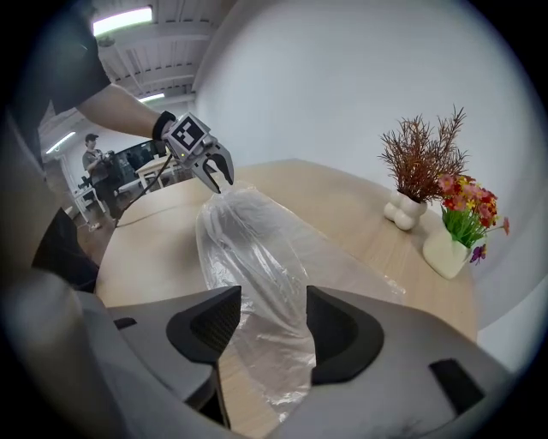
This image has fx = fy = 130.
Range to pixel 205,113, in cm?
235.8 cm from the camera.
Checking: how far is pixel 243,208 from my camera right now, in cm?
Its depth is about 32.6 cm.
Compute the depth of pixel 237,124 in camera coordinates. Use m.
1.415 m or so.
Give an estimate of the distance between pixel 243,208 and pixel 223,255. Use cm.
Somewhere around 14.9 cm.
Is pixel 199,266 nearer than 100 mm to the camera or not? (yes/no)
no
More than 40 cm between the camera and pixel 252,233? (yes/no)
no
